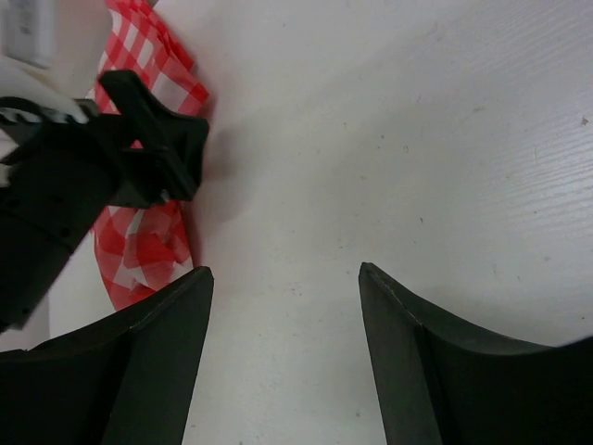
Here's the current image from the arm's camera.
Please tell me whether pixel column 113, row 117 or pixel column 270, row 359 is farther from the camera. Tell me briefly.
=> Probably pixel column 270, row 359.
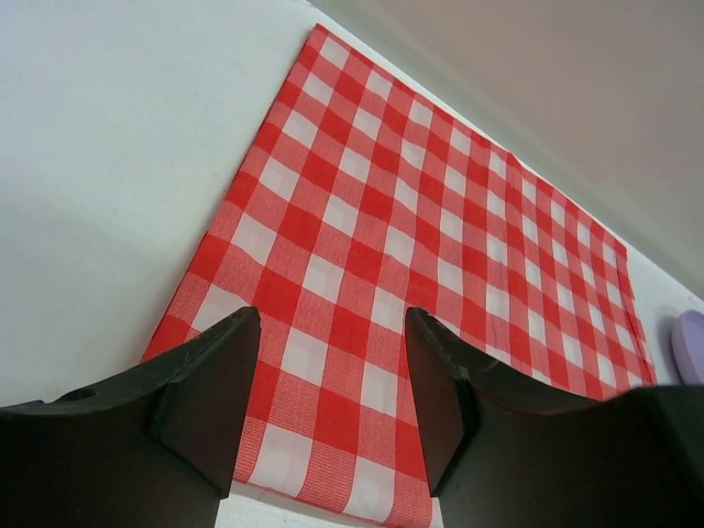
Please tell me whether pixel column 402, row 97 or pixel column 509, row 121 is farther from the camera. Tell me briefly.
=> Probably pixel column 509, row 121.
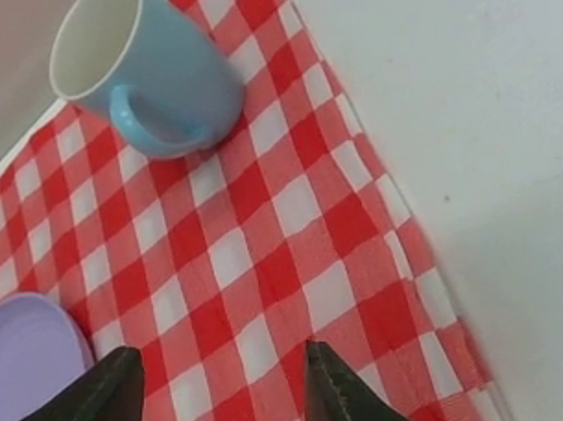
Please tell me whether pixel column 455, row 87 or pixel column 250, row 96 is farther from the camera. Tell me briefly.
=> Probably pixel column 250, row 96.
